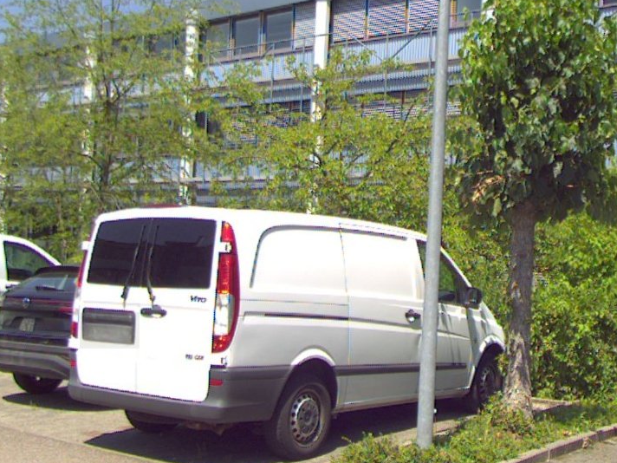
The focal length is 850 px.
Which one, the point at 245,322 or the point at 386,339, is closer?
the point at 245,322

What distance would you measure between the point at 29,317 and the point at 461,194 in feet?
15.0

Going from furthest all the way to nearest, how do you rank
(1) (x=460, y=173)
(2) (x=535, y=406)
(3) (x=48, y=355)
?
(3) (x=48, y=355) > (2) (x=535, y=406) > (1) (x=460, y=173)

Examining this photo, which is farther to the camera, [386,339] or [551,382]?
[551,382]

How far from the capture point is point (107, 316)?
6681mm

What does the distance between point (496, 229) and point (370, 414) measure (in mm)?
2183

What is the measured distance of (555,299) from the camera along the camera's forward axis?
968cm

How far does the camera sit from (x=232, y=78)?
15.1 metres

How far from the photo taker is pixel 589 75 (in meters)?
6.96

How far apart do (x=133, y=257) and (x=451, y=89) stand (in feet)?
9.21

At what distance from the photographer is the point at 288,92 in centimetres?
2846

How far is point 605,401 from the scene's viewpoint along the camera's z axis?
848 centimetres

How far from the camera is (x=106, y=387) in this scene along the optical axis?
6.60m

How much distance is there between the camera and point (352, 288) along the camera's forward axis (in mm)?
7174

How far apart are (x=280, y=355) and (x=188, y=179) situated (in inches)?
990

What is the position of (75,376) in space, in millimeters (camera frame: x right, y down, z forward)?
(-1824, 1105, 6798)

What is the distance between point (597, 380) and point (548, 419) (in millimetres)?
2551

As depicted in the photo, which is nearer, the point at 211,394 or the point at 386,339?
the point at 211,394

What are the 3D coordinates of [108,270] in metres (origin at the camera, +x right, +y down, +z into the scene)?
(-1.54, 0.29, 6.71)

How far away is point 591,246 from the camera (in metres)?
11.5

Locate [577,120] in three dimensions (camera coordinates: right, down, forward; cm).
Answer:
(224, -89, 701)

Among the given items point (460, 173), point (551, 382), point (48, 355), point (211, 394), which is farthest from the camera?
point (551, 382)

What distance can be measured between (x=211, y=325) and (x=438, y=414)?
303 centimetres
